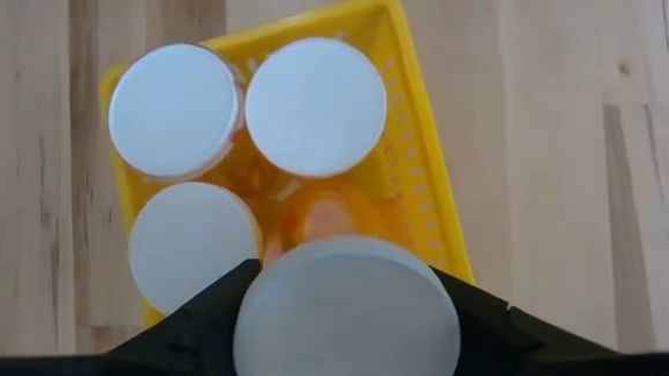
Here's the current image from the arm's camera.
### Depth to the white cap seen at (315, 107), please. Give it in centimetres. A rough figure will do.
The depth of the white cap seen at (315, 107) is 12 cm.

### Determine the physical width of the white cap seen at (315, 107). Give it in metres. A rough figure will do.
The span of the white cap seen at (315, 107) from edge to edge is 0.04 m.

